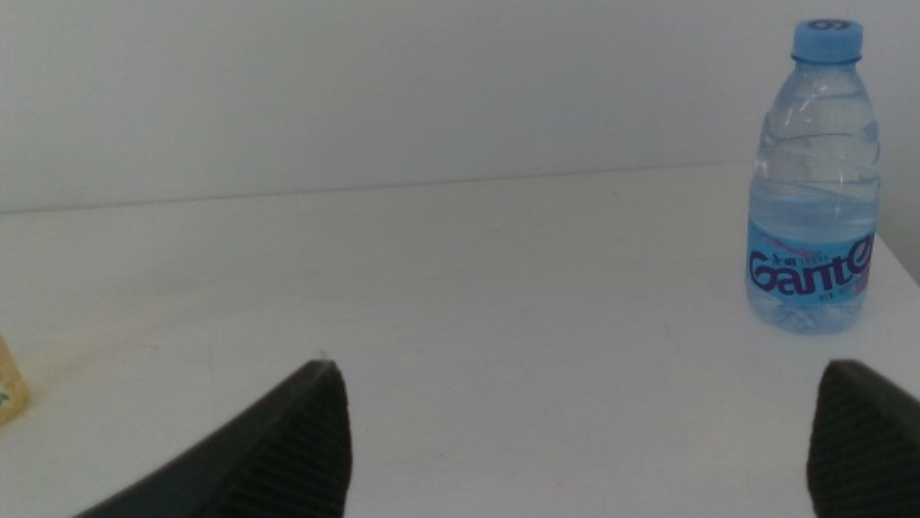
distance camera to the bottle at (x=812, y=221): 37.9 cm.
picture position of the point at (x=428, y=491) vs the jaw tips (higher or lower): Lower.
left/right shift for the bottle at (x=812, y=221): Right: 12.9 cm.
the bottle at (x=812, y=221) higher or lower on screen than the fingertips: Higher.
